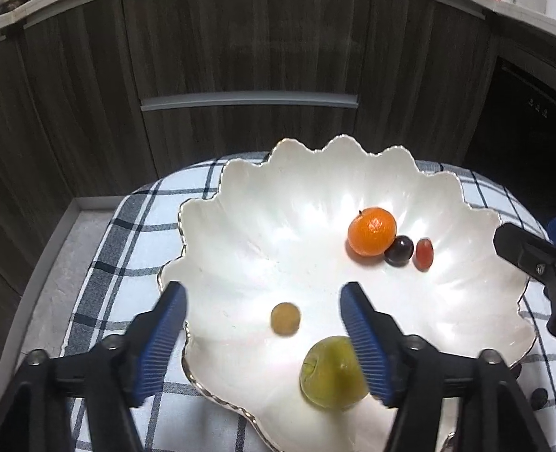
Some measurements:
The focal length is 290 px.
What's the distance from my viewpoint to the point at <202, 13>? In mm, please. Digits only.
502
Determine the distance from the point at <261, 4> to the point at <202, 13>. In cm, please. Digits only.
13.7
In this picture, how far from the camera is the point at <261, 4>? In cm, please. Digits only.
49.8
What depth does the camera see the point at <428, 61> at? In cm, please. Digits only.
58.7
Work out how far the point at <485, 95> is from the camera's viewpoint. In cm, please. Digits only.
60.4
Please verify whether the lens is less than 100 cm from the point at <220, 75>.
Yes
